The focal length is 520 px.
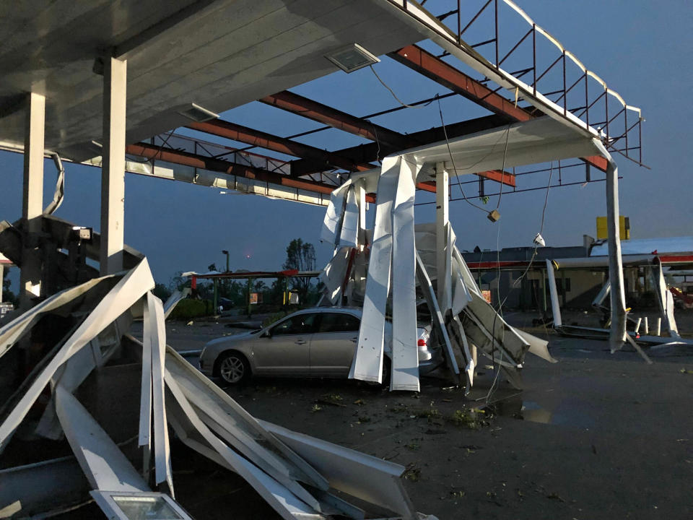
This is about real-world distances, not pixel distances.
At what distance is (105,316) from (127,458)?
1.27 metres

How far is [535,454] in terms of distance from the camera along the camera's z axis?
19.1 ft

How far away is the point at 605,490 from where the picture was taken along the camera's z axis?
4.81 m

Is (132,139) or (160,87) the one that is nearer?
(160,87)

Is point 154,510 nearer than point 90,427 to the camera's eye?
Yes

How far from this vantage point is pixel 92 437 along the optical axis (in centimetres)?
428

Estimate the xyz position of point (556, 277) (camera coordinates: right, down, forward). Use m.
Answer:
(15.57, 1.31, 38.81)

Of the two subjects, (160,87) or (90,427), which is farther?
(160,87)

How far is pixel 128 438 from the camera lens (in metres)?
5.27

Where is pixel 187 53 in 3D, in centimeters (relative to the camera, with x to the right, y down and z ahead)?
(-182, -236, 596)

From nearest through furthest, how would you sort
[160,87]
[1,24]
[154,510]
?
1. [154,510]
2. [1,24]
3. [160,87]

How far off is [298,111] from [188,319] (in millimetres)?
20775

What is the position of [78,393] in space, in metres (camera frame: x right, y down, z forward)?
(-2.63, 1.31, 5.12)

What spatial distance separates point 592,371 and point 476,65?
796 centimetres

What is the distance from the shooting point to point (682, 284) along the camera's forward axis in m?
43.9

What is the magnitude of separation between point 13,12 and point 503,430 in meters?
7.28

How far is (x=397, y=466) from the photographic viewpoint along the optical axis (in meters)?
4.24

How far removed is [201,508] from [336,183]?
14369mm

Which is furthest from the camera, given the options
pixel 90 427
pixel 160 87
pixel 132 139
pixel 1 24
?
pixel 132 139

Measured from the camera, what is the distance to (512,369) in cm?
957

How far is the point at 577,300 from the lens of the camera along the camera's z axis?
125ft

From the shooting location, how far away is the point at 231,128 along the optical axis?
12.9m

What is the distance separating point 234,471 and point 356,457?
1.04m
